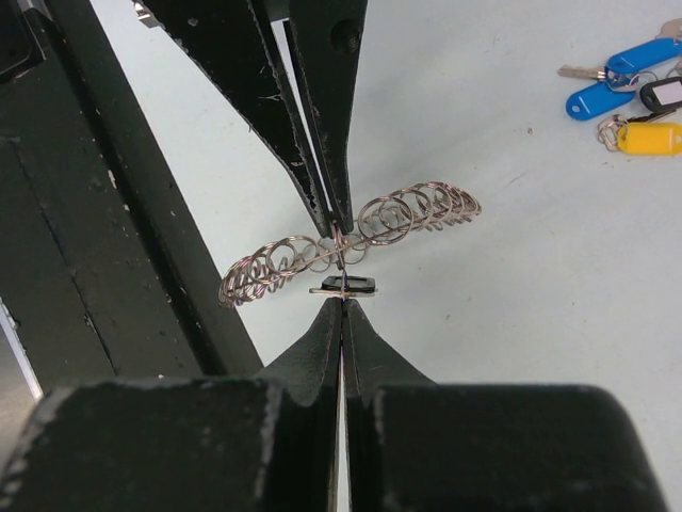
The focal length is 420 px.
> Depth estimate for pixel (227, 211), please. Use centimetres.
Approximately 30.8 cm.
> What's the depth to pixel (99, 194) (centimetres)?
Approximately 31.3 cm.
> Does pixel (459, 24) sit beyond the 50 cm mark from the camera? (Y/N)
N.
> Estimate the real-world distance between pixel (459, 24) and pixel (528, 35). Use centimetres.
Approximately 4.9 cm.
